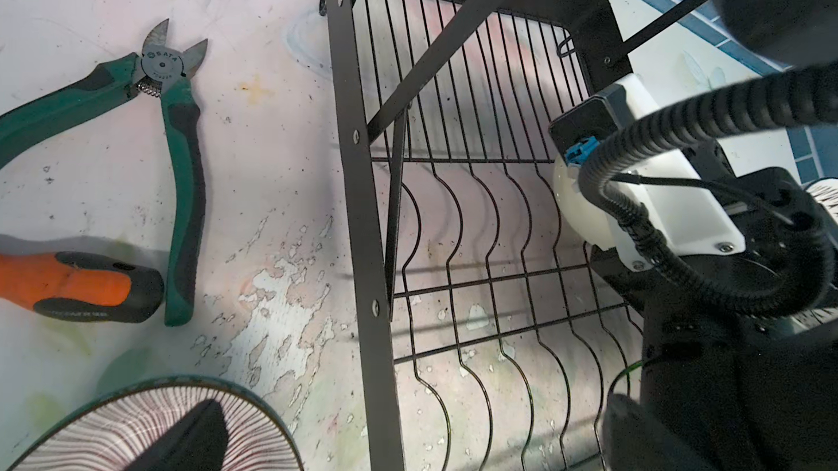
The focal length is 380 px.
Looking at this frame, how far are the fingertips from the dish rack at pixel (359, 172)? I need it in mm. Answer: It measures 151 millimeters.
